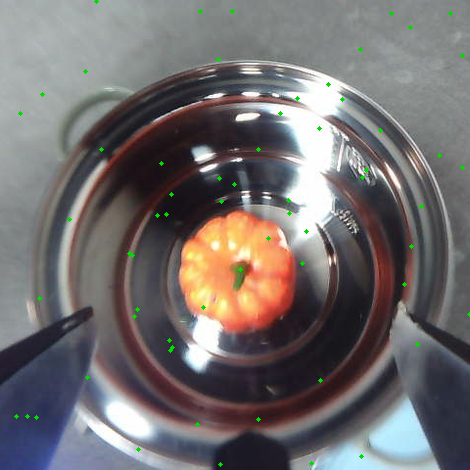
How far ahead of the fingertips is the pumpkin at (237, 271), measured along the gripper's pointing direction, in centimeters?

Approximately 12.6 cm

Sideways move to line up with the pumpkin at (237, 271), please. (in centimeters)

Left: 0.4 cm

